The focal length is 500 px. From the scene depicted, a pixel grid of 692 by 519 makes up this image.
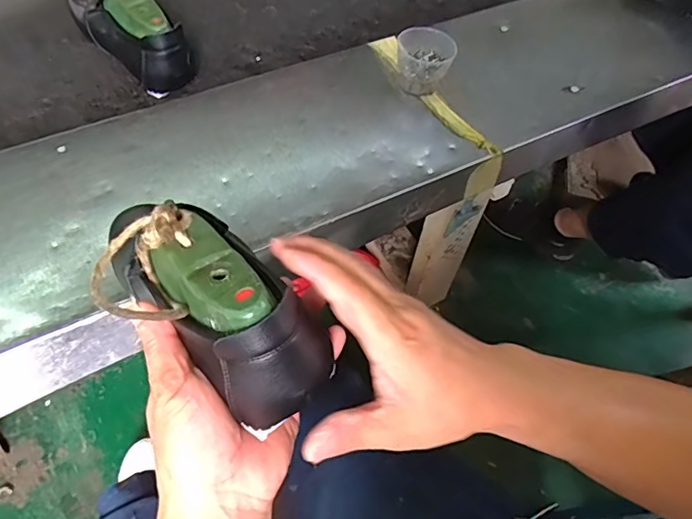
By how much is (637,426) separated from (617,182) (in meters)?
1.158

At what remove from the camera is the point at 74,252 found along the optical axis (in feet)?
1.420

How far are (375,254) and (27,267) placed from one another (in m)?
0.840

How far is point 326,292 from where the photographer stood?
274mm

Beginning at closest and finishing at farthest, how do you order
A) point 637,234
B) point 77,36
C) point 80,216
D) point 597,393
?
1. point 597,393
2. point 80,216
3. point 77,36
4. point 637,234

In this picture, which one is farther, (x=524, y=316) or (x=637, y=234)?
(x=524, y=316)

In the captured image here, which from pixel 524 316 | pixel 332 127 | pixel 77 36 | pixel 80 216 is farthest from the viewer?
pixel 524 316

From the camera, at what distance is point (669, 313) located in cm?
124.8

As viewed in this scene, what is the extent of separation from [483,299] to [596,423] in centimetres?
97.0

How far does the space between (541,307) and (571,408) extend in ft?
3.161

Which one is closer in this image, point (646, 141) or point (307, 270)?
point (307, 270)

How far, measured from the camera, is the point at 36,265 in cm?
42.2

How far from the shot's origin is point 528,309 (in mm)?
1198

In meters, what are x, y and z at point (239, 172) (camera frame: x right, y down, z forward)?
(-0.105, -0.086, 0.493)

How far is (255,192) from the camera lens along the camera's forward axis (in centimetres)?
48.2

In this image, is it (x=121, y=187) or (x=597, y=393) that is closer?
(x=597, y=393)

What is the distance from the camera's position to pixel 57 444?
39.64 inches

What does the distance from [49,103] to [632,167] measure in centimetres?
128.2

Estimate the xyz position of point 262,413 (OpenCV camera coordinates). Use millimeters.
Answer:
(-46, 85, 277)

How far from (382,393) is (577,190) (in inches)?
47.03

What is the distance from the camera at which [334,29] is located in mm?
697

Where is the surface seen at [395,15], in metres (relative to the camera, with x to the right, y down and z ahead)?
(0.069, -0.346, 0.711)

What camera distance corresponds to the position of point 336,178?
492 mm
